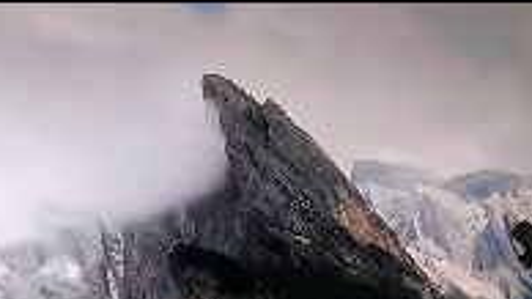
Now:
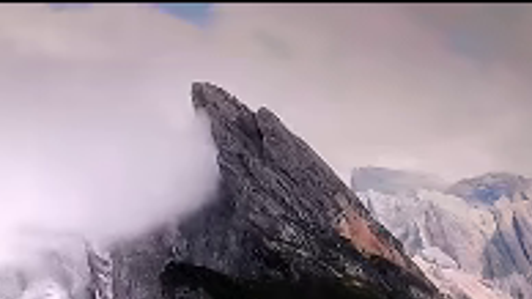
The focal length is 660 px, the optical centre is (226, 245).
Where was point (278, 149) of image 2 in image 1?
[283, 140]
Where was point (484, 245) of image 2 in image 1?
[475, 239]
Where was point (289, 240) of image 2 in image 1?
[290, 226]
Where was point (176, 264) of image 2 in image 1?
[184, 246]
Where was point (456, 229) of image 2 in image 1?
[449, 222]
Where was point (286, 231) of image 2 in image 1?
[288, 219]
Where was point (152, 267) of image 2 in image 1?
[161, 247]
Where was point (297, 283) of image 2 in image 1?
[297, 268]
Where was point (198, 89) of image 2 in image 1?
[209, 80]
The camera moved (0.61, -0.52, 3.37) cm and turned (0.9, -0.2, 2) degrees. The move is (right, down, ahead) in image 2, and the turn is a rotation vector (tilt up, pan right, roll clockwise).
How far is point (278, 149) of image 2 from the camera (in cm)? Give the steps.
Match in image 1: (283, 140)
Lens distortion: small
With the camera's turn undone = (283, 140) rotated by (-0.9, 0.2, -2) degrees = (282, 149)
Parallax in x = 282 - 278 = 4 px, too small to triangulate
Depth: about 59.0 cm
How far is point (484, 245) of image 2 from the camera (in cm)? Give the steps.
Match in image 1: (475, 239)
Lens distortion: small
With the camera's turn undone = (475, 239) rotated by (-0.9, 0.2, -2) degrees = (477, 241)
Parallax in x = 477 - 484 = -7 px, too small to triangulate
Depth: about 61.3 cm
